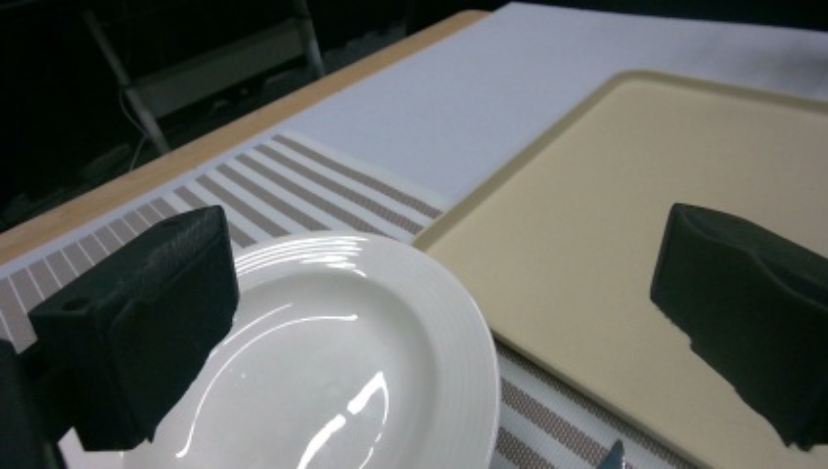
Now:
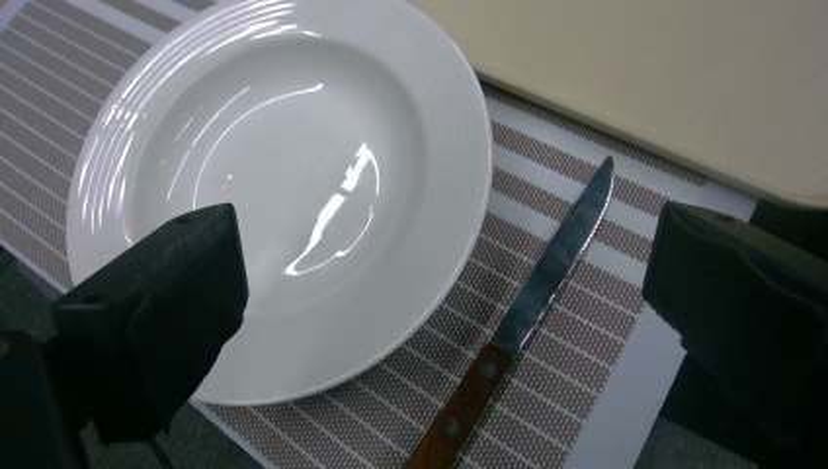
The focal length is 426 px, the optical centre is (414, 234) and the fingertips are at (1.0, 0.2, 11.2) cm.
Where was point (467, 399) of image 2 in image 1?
out of view
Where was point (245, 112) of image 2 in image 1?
[280, 324]
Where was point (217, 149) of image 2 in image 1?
[244, 351]
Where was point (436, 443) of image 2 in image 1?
out of view
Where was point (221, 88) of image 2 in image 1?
[268, 300]
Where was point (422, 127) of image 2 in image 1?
[437, 372]
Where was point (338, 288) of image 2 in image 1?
out of view
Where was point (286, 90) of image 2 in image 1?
[322, 313]
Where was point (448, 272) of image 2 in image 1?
out of view
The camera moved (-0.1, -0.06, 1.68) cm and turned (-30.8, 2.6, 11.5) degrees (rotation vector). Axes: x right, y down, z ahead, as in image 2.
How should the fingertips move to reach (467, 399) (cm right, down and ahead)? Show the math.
Same point in image 1: out of view, so can't triangulate
Estimated depth ≈ 18.0 cm
Right of the camera = (x - centre x) * depth / focal length = (467 - 414) * 18.0 / 426 = 2.2 cm
Down from the camera = (y - centre y) * depth / focal length = (399 - 234) * 18.0 / 426 = 7.0 cm
Offset = (right, down, depth) - fingertips = (2.2, 7.0, 18.0) - (1.0, 0.2, 11.2) = (1.2, 6.8, 6.8) cm
Between the fingers? no
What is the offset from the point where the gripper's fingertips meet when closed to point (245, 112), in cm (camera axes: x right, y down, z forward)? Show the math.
Same point in image 1: (280, 324)
Lens distortion: small
Without the rotation = (280, 324) rotated by (30.8, -2.6, -11.5) degrees = (253, 118)
Parallax in x = 253 - 245 = 8 px, too small to triangulate
Estimated depth ≈ 24.0 cm
Right of the camera = (x - centre x) * depth / focal length = (245 - 414) * 24.0 / 426 = -9.5 cm
Down from the camera = (y - centre y) * depth / focal length = (112 - 234) * 24.0 / 426 = -6.9 cm
Offset = (right, down, depth) - fingertips = (-9.5, -6.9, 24.0) - (1.0, 0.2, 11.2) = (-10.5, -7.1, 12.8) cm
Between the fingers? no
